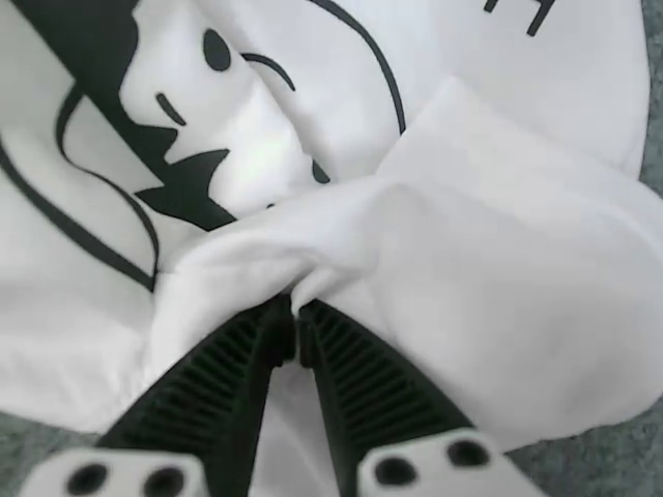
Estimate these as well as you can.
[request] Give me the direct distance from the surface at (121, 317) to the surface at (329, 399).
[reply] ~6.6 cm
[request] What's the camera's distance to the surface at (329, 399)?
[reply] ~9.6 cm
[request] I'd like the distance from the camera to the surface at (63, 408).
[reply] ~12.9 cm
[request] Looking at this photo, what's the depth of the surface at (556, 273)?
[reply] ~13.3 cm
